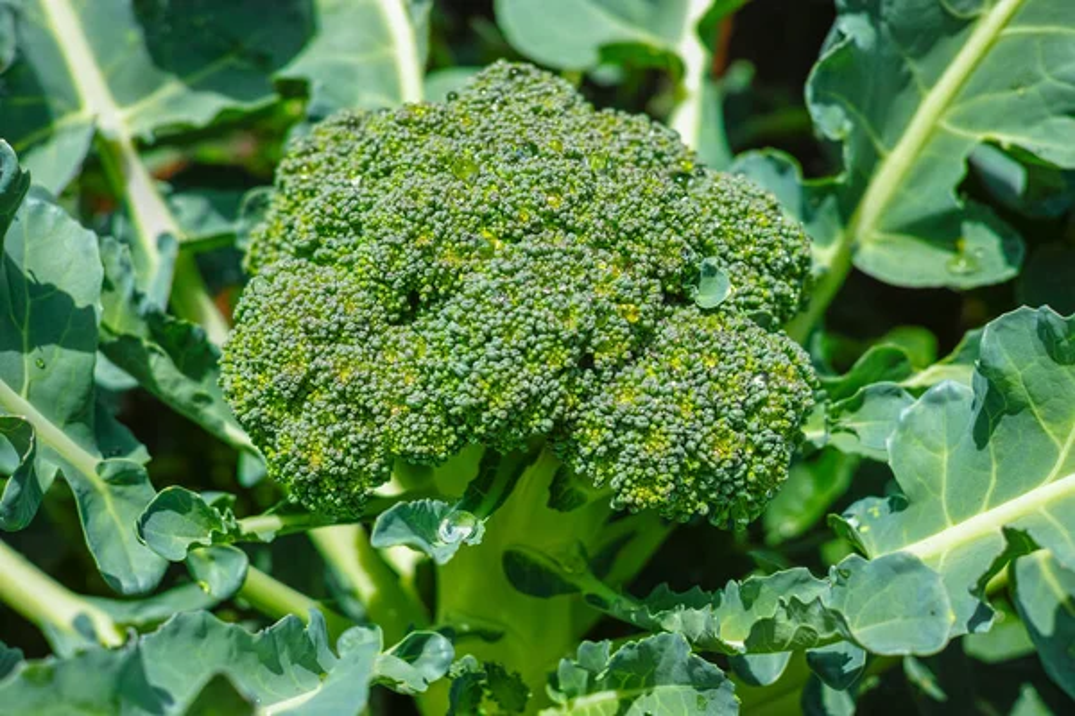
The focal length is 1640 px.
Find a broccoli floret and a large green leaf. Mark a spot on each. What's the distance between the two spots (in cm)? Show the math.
Broccoli floret: at (520, 305), depth: about 42.4 cm
Large green leaf: at (769, 605), depth: about 41.6 cm
Offset across the image: about 9.9 cm
Depth offset = 42.4 - 41.6 = 0.8 cm
Straight-line distance = sqrt(offset across the image^2 + depth offset^2) = sqrt(9.9^2 + 0.8^2) = 9.9 cm
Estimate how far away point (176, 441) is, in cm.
61.7
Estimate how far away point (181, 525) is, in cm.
42.8
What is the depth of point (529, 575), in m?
0.46
